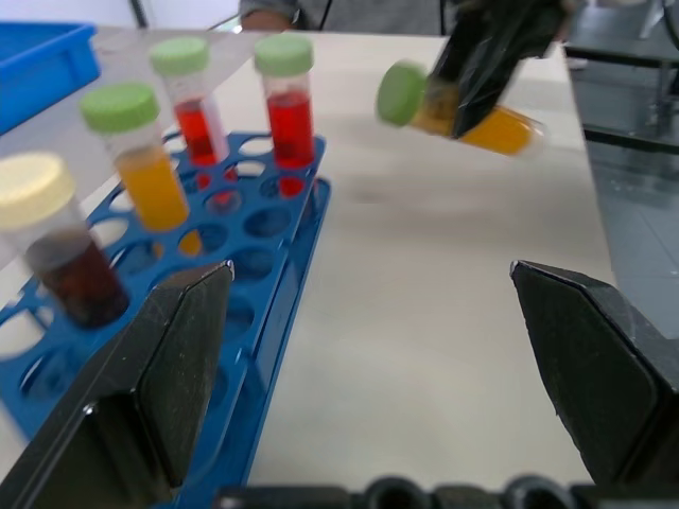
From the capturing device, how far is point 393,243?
28.8cm

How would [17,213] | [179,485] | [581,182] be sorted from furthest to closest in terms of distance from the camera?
[581,182]
[17,213]
[179,485]

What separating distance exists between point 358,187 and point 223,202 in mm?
119

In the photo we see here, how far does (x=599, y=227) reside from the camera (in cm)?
29.0

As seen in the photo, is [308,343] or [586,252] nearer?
[308,343]

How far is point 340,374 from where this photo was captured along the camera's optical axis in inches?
8.60

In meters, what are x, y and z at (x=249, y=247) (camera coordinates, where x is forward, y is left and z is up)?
(0.221, 0.046, 0.004)

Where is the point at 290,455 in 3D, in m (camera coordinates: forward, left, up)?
(0.190, 0.022, -0.091)

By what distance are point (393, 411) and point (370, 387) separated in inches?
0.65

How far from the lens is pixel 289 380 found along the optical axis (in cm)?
21.8

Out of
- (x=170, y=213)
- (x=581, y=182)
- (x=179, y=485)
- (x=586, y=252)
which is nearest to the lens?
(x=179, y=485)

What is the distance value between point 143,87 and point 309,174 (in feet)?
0.354

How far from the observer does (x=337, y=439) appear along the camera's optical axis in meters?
0.194

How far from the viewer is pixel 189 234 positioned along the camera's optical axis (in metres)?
0.238

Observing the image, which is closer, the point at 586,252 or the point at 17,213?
the point at 17,213

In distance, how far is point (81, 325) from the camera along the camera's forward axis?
184 mm

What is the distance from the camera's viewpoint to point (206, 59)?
0.253 meters

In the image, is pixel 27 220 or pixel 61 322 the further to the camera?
pixel 61 322

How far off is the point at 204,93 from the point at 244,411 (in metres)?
0.191

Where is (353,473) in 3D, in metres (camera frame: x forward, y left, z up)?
(0.182, -0.007, -0.095)

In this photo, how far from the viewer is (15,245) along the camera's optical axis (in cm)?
14.8

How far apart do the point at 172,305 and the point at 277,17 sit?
987mm

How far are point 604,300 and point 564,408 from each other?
0.076 ft
